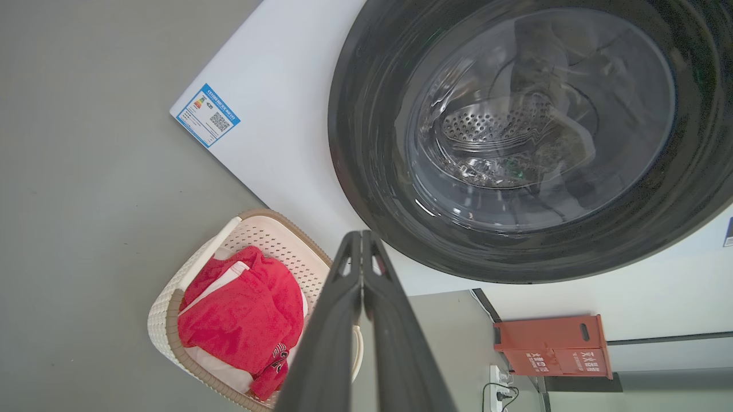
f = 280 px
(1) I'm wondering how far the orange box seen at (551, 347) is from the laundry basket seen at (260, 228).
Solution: 140.2 centimetres.
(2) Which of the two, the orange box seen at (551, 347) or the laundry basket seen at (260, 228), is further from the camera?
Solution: The orange box.
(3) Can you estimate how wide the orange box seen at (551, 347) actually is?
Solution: 42.6 centimetres.
